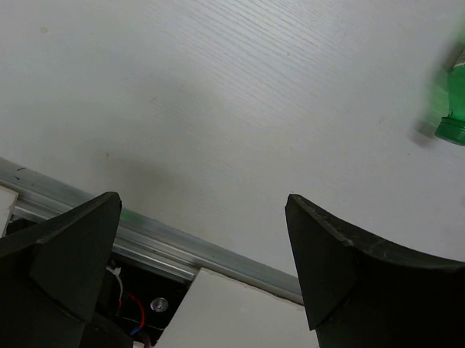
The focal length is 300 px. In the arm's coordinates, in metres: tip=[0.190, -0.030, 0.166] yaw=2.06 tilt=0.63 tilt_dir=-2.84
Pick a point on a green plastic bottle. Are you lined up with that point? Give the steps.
Green plastic bottle: pixel (450, 130)
Where the gripper would land if it went straight down: (187, 140)
Offset right in the picture ≈ 0.248 m
Offset up in the picture ≈ 0.012 m
Picture right, in the arm's axes = (cos(yaw), sin(yaw)) = (cos(2.06), sin(2.06)) = (-0.470, 0.883)
Picture up, in the arm's axes = (-sin(yaw), cos(yaw)) = (-0.883, -0.470)
Move = offset right × picture right + offset up × picture up = 0.248 × (-0.470, 0.883) + 0.012 × (-0.883, -0.470) = (-0.127, 0.213) m
Goal = tip + move = (0.190, -0.030) + (-0.127, 0.213) = (0.063, 0.183) m
Distance to move = √((-0.127)² + 0.213²) = 0.248 m
Lined up (within 0.02 m)? 0.248 ≥ 0.02, so no
